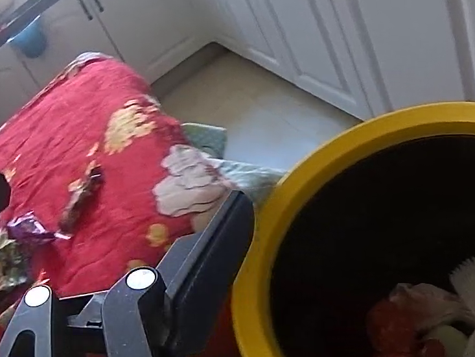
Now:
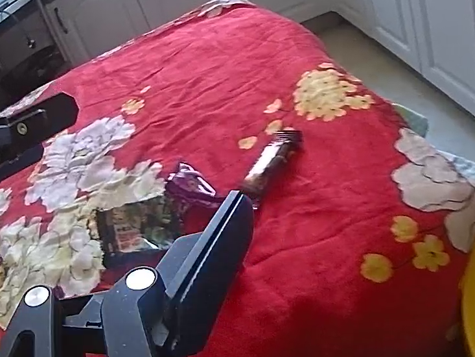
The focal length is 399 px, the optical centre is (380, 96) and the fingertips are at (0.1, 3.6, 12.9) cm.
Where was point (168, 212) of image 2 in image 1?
[18, 254]
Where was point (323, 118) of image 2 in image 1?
[117, 150]
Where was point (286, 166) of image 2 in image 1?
[92, 198]
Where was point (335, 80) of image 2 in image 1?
[132, 114]
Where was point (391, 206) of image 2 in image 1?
[149, 216]
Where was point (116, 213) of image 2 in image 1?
out of view
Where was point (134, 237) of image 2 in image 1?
out of view
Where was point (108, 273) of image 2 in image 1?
out of view
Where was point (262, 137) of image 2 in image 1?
[83, 178]
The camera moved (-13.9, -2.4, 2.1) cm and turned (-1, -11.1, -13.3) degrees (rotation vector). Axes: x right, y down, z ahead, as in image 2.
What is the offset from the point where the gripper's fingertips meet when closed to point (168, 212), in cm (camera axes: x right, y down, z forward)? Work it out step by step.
Match in image 1: (18, 254)
Lens distortion: too large to triangulate
Depth ≈ 26.4 cm
Right of the camera ≈ -16.3 cm
Down from the camera ≈ 8.9 cm
From the fingertips = (right, down, depth) − fingertips = (-16.3, 8.9, 26.4) − (0.1, 3.6, 12.9) = (-16.4, 5.3, 13.5) cm
Between the fingers? no
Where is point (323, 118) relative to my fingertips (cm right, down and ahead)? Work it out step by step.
Match in image 1: (117, 150)
Lens distortion: too large to triangulate
Depth ≈ 33.6 cm
Right of the camera = (x − centre x) × depth / focal length = (323 − 380) × 33.6 / 399 = -4.8 cm
Down from the camera = (y − centre y) × depth / focal length = (118 − 96) × 33.6 / 399 = 1.9 cm
From the fingertips = (right, down, depth) − fingertips = (-4.8, 1.9, 33.6) − (0.1, 3.6, 12.9) = (-4.9, -1.7, 20.7) cm
Between the fingers? no
